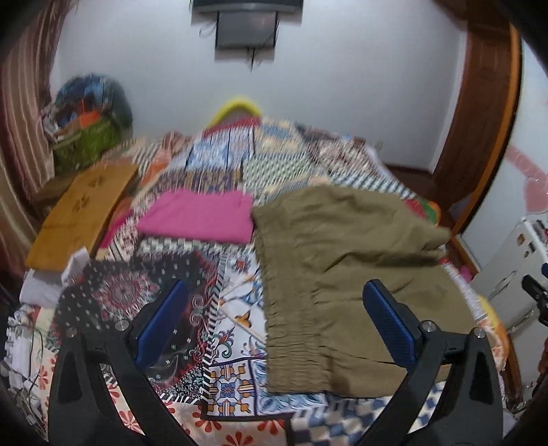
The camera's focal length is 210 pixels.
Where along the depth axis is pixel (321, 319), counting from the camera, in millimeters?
204 millimeters.

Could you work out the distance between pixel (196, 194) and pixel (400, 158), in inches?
81.2 inches.

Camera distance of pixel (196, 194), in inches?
18.9 inches.

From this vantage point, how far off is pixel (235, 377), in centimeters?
17.5 centimeters.

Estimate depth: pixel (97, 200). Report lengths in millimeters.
489 millimeters.

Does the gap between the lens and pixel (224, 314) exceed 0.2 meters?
Yes.

